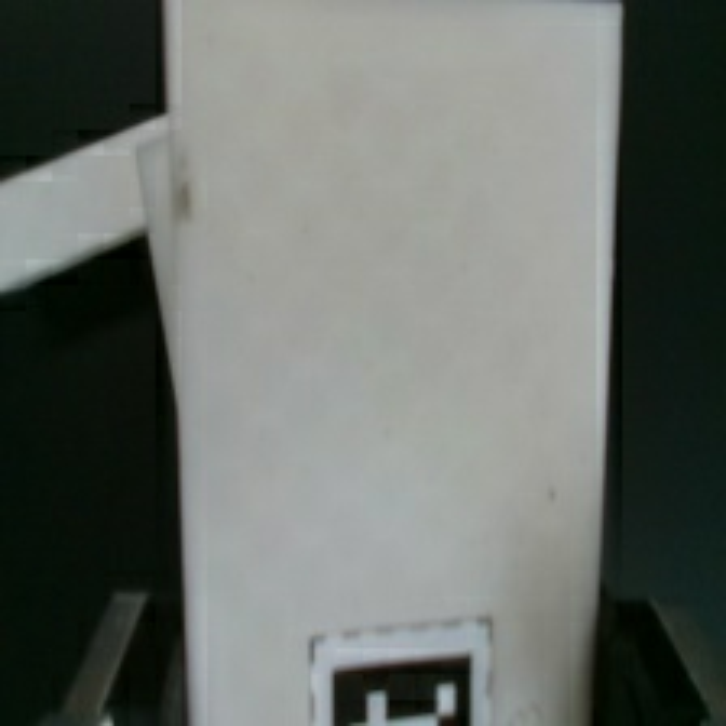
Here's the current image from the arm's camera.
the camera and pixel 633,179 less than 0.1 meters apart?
Nope.
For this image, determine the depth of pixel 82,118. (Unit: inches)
It's roughly 8.5 inches from the lens.
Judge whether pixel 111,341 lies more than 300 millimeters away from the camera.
Nope.
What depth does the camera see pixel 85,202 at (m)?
Pixel 85,202 sits about 0.192 meters away.
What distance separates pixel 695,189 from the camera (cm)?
The depth is 24.8 centimeters.
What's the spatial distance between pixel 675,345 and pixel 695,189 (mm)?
The distance is about 43 millimeters.
